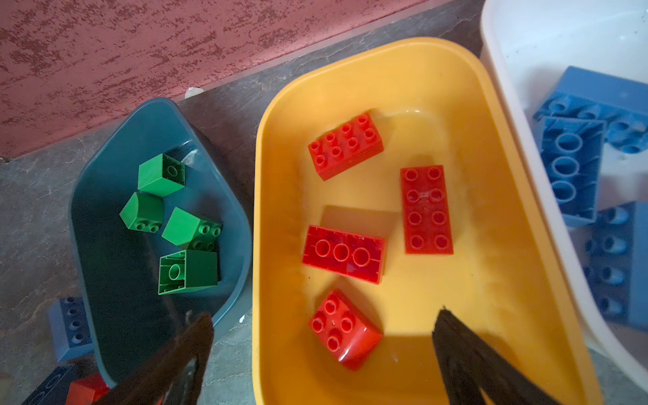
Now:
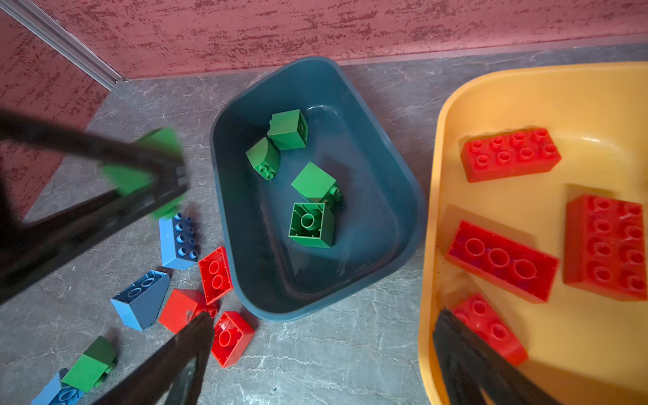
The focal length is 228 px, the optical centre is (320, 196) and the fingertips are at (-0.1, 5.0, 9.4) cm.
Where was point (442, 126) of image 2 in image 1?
[260, 144]
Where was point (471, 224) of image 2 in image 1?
[316, 227]
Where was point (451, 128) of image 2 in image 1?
[288, 137]
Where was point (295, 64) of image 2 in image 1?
[138, 111]
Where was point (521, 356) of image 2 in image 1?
[373, 337]
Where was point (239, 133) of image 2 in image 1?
[109, 195]
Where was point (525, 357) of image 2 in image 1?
[381, 336]
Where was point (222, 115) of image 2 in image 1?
[79, 186]
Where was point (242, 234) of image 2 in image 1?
[123, 303]
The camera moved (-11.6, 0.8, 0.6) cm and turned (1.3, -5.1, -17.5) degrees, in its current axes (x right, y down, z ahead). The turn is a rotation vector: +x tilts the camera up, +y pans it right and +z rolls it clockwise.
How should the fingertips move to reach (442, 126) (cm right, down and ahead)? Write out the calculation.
Same point in image 1: (260, 144)
Lens distortion: small
With the camera's turn undone = (260, 144) rotated by (-1.3, 5.1, 17.5) degrees = (298, 138)
Parallax in x = 298 - 442 = -144 px
Pixels from centre = 298 - 320 = -22 px
Depth = (focal length · move right - pixels from centre · move ahead) / parallax = (228 · (-11.6) - (-22) · 0.6) / (-144) = (-2644.8 - (-13.2)) / (-144) = -2631.6 / (-144) = 18.3 cm
Right of the camera ≈ 9.9 cm
Down from the camera ≈ -5.3 cm
Offset = (right, down, depth) - fingertips = (9.9, -5.3, 18.3) - (-0.1, 5.0, 9.4) = (10.0, -10.3, 8.9) cm
Would the fingertips close on that exact spot? no
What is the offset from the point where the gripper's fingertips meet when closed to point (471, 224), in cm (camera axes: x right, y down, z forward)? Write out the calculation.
Same point in image 1: (316, 227)
Lens distortion: small
With the camera's turn undone = (316, 227) rotated by (-1.3, 5.1, 17.5) degrees = (326, 233)
Parallax in x = 326 - 471 = -145 px
Pixels from centre = 326 - 320 = 6 px
Depth = (focal length · move right - pixels from centre · move ahead) / parallax = (228 · (-11.6) - 6 · 0.6) / (-145) = (-2644.8 - 3.6) / (-145) = -2648.4 / (-145) = 18.3 cm
Right of the camera = (x - centre x) · depth / focal length = (471 - 320) · 18.3 / 228 = 12.1 cm
Down from the camera = (y - centre y) · depth / focal length = (224 - 196) · 18.3 / 228 = 2.2 cm
Offset = (right, down, depth) - fingertips = (12.1, 2.2, 18.3) - (-0.1, 5.0, 9.4) = (12.2, -2.8, 8.9) cm
Would the fingertips close on that exact spot? no
